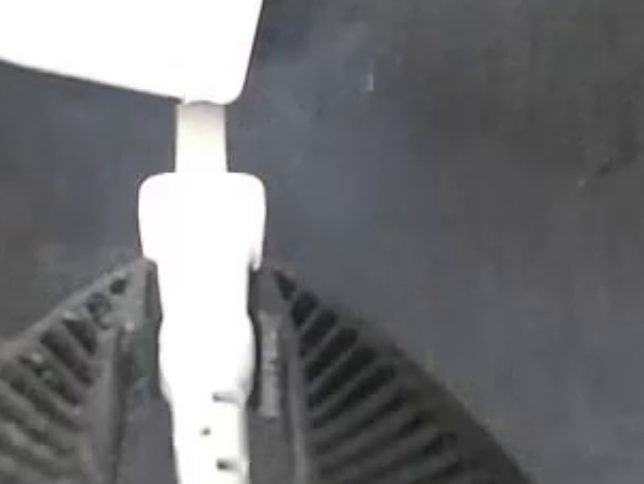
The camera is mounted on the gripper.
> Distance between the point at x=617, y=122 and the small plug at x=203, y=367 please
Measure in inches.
Approximately 3.4 inches.
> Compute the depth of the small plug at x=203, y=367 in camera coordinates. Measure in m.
The small plug at x=203, y=367 sits about 0.123 meters away.
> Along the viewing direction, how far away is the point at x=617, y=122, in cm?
Close to 16.7 centimeters.
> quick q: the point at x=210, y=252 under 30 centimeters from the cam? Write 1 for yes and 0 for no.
1
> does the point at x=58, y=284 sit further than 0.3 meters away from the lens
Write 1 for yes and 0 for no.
0
